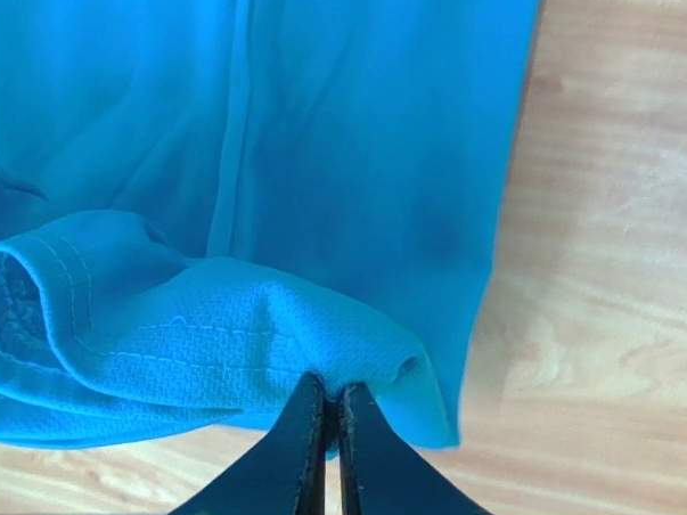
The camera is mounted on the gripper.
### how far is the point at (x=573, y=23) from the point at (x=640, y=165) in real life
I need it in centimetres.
4.9

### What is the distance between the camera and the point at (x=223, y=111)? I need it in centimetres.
25.7

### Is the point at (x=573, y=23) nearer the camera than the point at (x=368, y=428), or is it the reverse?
point at (x=368, y=428)

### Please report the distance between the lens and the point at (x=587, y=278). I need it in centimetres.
24.4

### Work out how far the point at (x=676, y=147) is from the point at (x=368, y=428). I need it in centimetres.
16.5

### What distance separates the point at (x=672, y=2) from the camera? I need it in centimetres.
21.9

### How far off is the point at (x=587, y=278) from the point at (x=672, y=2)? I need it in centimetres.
8.7

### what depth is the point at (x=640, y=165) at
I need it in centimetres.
23.1

